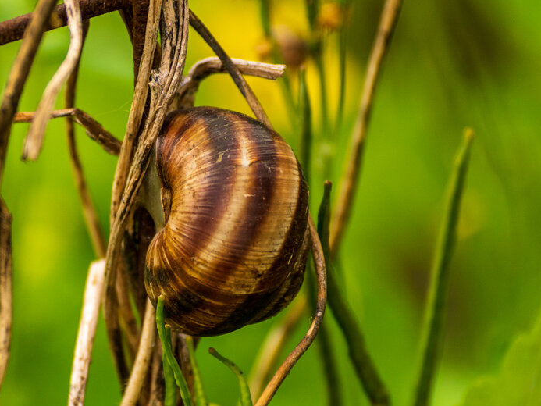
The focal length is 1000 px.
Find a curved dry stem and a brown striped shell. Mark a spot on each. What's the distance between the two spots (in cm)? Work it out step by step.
Curved dry stem: at (286, 362), depth ≈ 15.2 cm
Brown striped shell: at (226, 222), depth ≈ 14.4 cm
Difference across the image ≈ 2.3 cm
Depth difference = 15.2 − 14.4 = 0.8 cm
Distance = √(difference across the image² + depth difference²) = √(2.3² + 0.8²) = 2.4 cm
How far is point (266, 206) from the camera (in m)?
0.144
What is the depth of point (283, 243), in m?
0.145
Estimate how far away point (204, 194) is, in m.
0.146
